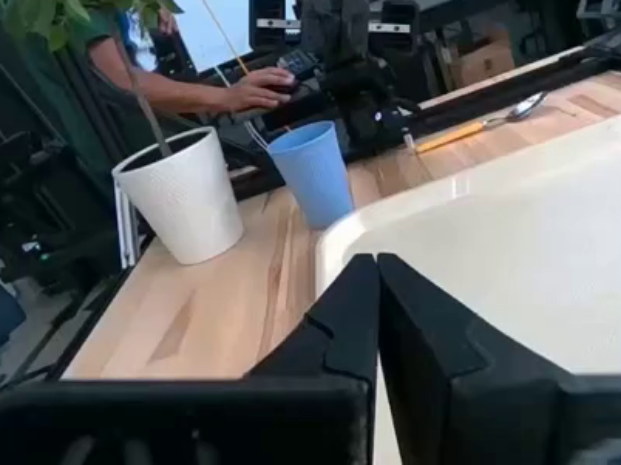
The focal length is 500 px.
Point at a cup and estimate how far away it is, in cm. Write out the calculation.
Pixel: (314, 172)
Edges: (289, 188), (343, 161)
Size in pixels = √((343 − 289)² + (188 − 161)²) = 60 px
True size ≈ 6.8 cm
Depth = focal length × true size ÷ size in pixels = 500 × 6.8 ÷ 60 = 56.7 cm
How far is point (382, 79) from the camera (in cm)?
72.9
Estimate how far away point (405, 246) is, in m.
0.483
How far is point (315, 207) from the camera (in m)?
0.573
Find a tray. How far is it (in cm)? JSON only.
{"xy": [601, 234], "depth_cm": 39.4}
